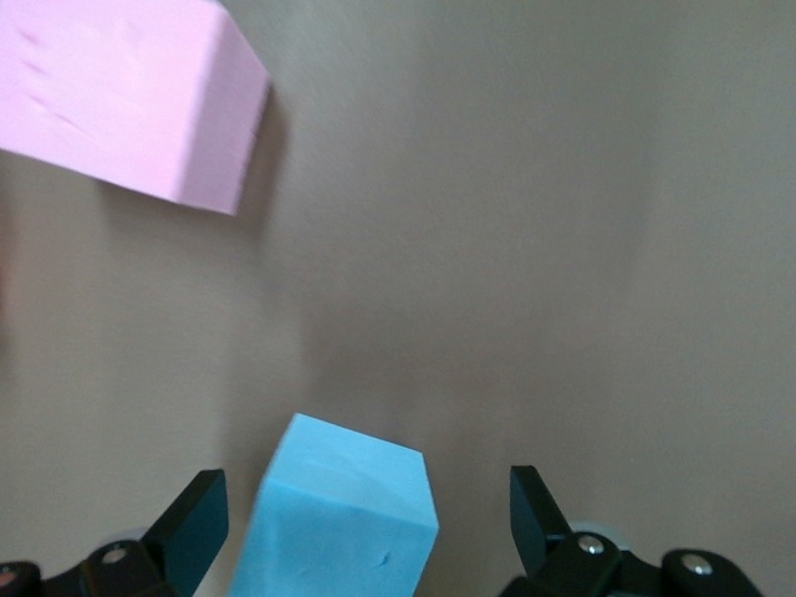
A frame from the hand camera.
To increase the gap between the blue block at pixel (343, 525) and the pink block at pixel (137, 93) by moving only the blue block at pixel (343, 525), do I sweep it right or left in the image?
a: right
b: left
a

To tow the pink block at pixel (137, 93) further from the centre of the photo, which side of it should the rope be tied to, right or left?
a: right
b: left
b

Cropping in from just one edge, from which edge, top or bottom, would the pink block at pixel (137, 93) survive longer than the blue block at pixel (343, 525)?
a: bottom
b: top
a

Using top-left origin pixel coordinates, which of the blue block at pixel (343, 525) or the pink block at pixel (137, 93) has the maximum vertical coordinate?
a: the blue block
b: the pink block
a

